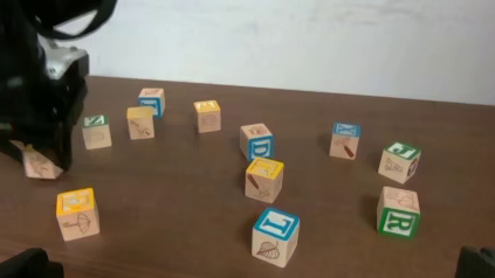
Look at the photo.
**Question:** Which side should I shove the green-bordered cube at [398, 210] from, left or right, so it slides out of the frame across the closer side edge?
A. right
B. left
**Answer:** B

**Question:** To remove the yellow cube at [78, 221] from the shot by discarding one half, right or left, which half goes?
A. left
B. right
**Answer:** A

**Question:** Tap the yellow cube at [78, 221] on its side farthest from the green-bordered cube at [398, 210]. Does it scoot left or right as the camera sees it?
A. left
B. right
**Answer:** B

